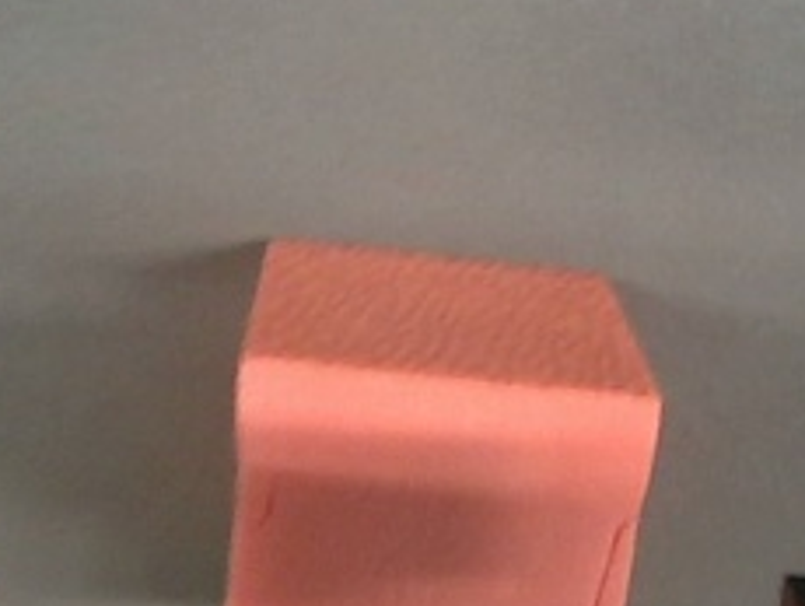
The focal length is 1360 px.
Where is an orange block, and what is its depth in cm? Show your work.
Pixel: (442, 418)
Opposite edges: (238, 503), (631, 540)
Size in the image = √((631 − 238)² + (540 − 503)²) = 395 px
Real size ≈ 5.2 cm
Distance from the camera = focal length × real size / size in the image = 1360 × 5.2 / 395 = 17.9 cm
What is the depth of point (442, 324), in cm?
20.0
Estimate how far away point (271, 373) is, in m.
0.175
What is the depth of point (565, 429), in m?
0.178
